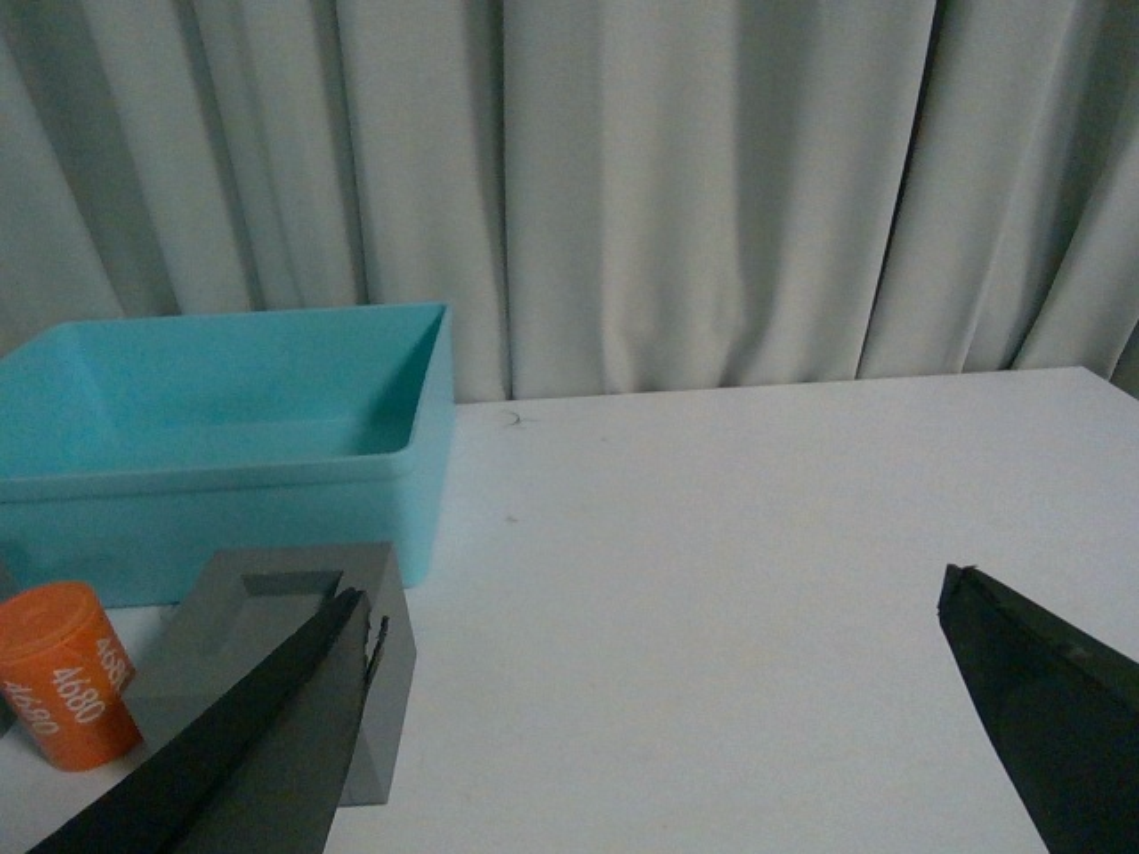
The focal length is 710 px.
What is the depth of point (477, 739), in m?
0.346
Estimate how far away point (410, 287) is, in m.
0.577
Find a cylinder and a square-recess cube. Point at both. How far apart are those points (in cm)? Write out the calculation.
Cylinder: at (64, 673), depth ≈ 30.6 cm
Square-recess cube: at (219, 646), depth ≈ 30.3 cm
Difference across the image ≈ 7.1 cm
Depth difference = 30.6 - 30.3 = 0.3 cm
Total distance = √(difference across the image² + depth difference²) = √(7.1² + 0.3²) = 7.1 cm
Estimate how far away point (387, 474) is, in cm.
38.1
